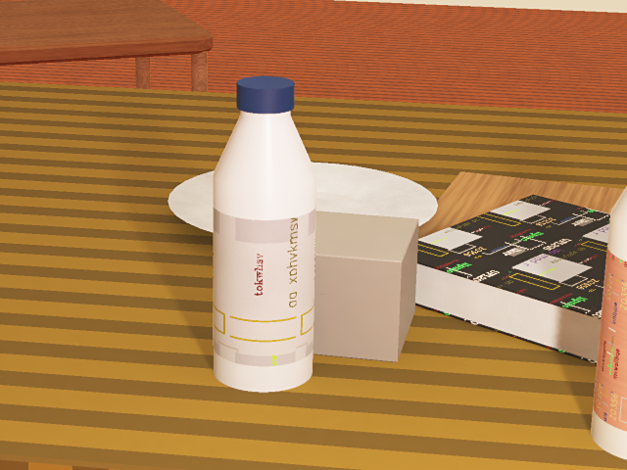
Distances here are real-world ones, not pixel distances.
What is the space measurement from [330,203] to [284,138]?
33.0 cm

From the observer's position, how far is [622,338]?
0.705m

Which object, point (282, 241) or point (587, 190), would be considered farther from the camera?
point (587, 190)

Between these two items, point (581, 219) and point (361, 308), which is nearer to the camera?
point (361, 308)

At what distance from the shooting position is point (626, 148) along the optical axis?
1262 mm

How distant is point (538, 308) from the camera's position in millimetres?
843

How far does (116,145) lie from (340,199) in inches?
9.61

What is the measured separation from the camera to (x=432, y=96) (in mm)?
4017

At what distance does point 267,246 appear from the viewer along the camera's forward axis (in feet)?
2.486

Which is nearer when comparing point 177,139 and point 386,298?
point 386,298

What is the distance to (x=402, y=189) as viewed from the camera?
1.088 m

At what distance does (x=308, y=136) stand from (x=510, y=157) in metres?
0.179

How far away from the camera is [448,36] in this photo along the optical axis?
189.18 inches

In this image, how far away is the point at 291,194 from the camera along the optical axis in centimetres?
75.3

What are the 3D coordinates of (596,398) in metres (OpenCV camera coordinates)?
(0.142, 0.082, 0.733)

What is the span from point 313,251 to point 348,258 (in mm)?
36

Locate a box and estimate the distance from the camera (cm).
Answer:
[363, 285], 81.3 cm

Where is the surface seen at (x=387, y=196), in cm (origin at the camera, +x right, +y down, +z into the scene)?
(5.5, -2.9, 108.1)
